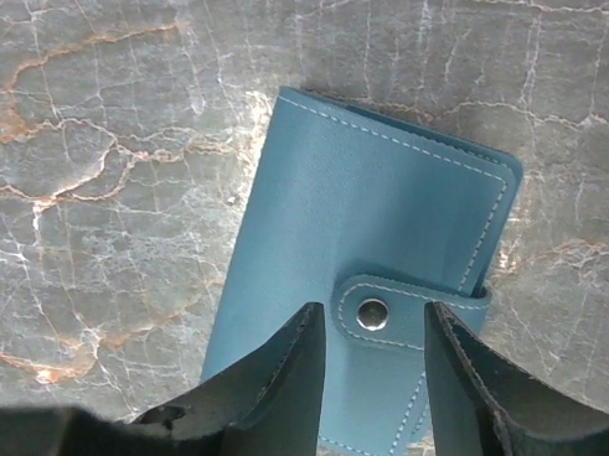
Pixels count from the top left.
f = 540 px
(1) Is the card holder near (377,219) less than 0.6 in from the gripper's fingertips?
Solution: no
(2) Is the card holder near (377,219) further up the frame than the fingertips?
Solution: yes
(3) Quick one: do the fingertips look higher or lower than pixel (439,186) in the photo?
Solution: lower
